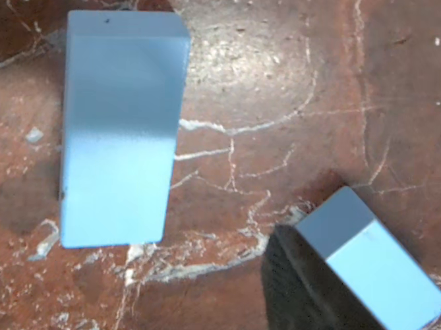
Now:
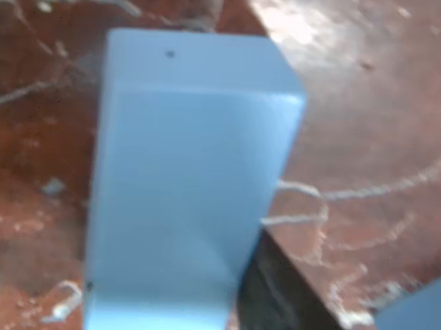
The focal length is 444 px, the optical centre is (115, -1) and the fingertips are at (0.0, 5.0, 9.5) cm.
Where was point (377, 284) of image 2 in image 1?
[282, 208]
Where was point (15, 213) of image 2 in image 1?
[7, 159]
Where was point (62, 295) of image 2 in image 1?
[43, 233]
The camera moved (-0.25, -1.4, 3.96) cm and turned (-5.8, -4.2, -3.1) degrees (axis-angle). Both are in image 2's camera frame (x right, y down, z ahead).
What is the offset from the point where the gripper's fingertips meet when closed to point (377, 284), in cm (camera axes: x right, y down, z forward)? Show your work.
In image 1: (282, 208)
Lens distortion: small
With the camera's turn undone = (282, 208) rotated by (5.8, 4.2, 3.1) degrees = (302, 170)
Disparity in y = 170 - 284 = -114 px
Pixels from centre = 170 - (-1) = 171 px
Depth = (focal length * move down - pixels from centre * move ahead) / disparity = (444 * (-1.4) - 171 * 3.96) / (-114) = (-621.6 - 677.16) / (-114) = -1298.76 / (-114) = 11.4 cm
Right of the camera ≈ 6.7 cm
Down from the camera ≈ 6.9 cm
From the fingertips = (right, down, depth) - fingertips = (6.7, 6.9, 11.4) - (0.0, 5.0, 9.5) = (6.7, 1.9, 1.9) cm
Between the fingers? no
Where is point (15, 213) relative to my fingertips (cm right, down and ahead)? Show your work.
In image 1: (7, 159)
Lens distortion: small
With the camera's turn undone = (7, 159) rotated by (5.8, 4.2, 3.1) degrees = (37, 103)
Disparity in y = 103 - 213 = -110 px
Pixels from centre = 103 - (-1) = 104 px
Depth = (focal length * move down - pixels from centre * move ahead) / disparity = (444 * (-1.4) - 104 * 3.96) / (-110) = (-621.6 - 411.84) / (-110) = -1033.44 / (-110) = 9.4 cm
Right of the camera ≈ -2.1 cm
Down from the camera ≈ 4.2 cm
From the fingertips = (right, down, depth) - fingertips = (-2.1, 4.2, 9.4) - (0.0, 5.0, 9.5) = (-2.1, -0.8, -0.1) cm
Between the fingers? maybe
